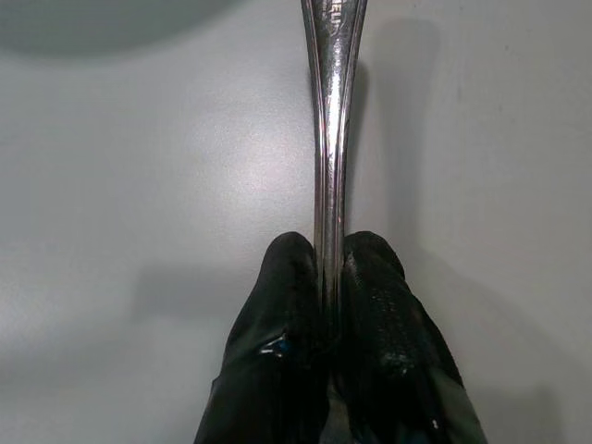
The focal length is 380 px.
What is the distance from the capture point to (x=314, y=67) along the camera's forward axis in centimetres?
9.3

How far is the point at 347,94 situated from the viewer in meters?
0.094

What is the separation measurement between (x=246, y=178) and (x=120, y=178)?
3.9 centimetres

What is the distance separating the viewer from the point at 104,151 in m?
0.117

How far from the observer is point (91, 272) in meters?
0.109

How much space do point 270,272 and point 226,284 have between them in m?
0.033

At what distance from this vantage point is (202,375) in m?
0.099

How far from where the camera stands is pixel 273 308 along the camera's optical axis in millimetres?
66

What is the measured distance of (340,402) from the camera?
0.250 feet

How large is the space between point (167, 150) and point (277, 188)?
37 millimetres

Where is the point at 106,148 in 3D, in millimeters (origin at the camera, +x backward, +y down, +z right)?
(-117, -22, -59)

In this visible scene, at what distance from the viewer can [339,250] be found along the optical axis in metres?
0.085

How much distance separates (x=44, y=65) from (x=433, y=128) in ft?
0.414

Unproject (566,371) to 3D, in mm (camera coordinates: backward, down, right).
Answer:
(-95, 39, 68)
